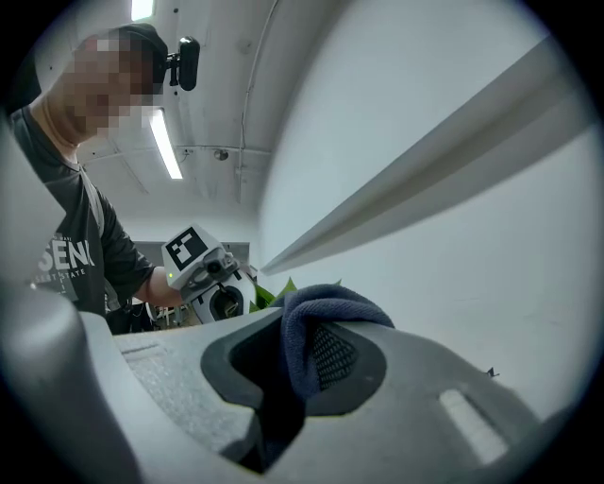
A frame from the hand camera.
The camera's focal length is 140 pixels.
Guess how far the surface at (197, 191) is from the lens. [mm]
2639
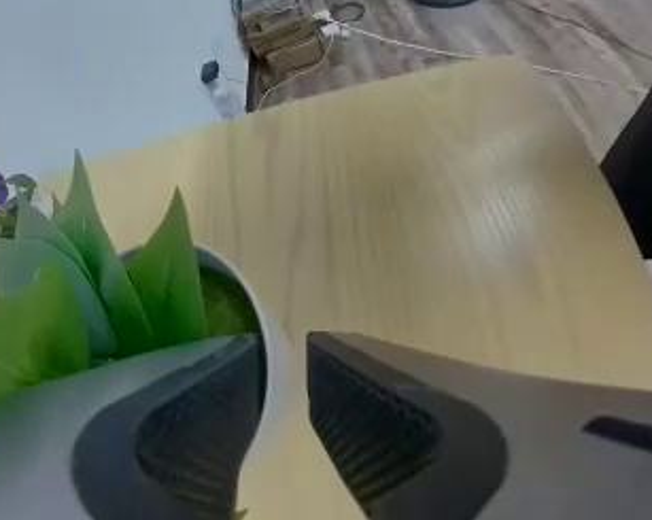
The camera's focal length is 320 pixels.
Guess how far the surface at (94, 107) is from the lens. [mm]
435
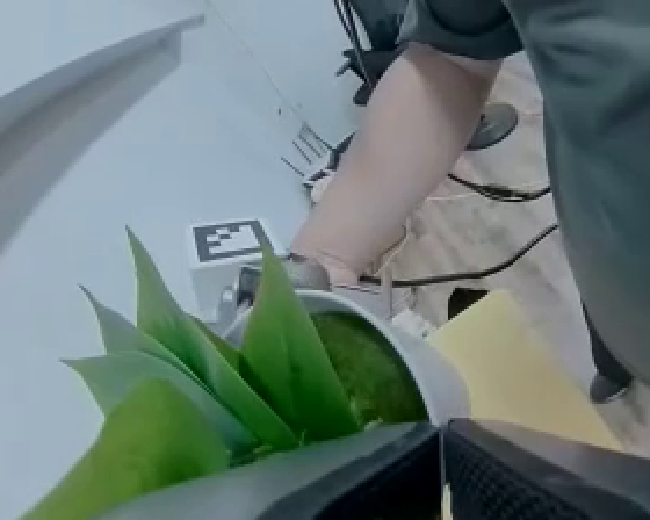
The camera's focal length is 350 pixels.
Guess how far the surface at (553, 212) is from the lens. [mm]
1278
